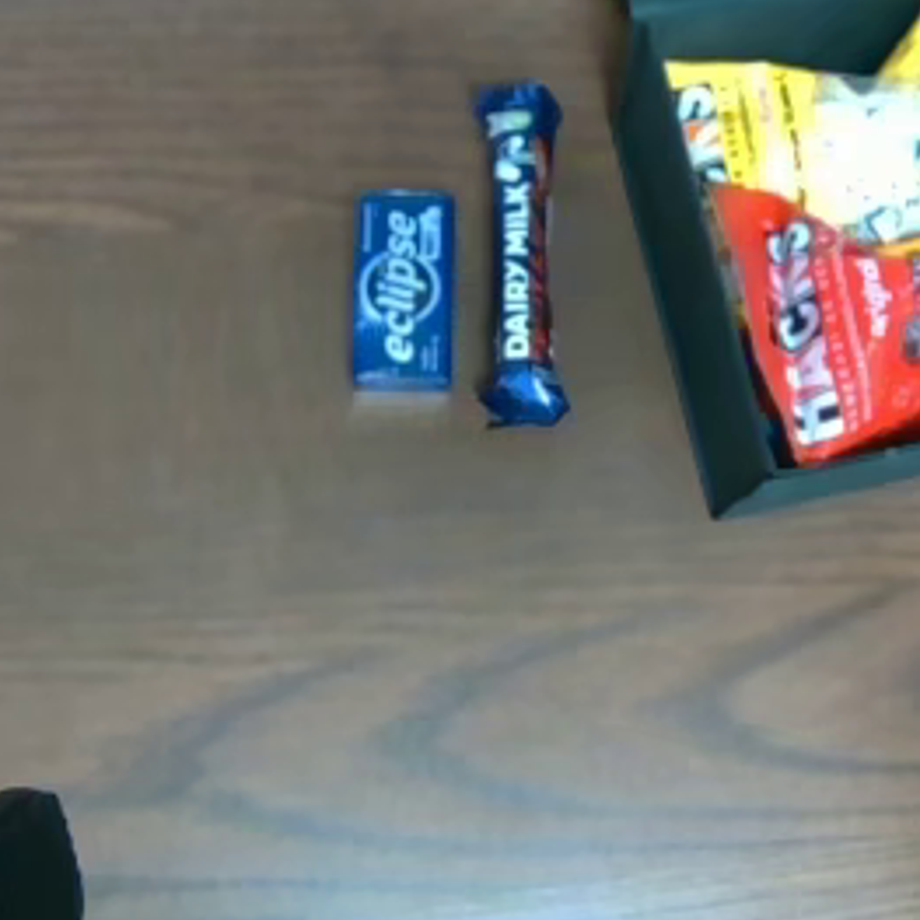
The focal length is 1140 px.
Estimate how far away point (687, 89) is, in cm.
44.3
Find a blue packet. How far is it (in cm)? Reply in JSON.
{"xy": [404, 257], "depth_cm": 44.9}
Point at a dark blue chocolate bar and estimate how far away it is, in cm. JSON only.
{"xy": [519, 110], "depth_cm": 46.5}
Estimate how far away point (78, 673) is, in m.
0.425
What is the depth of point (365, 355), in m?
0.440
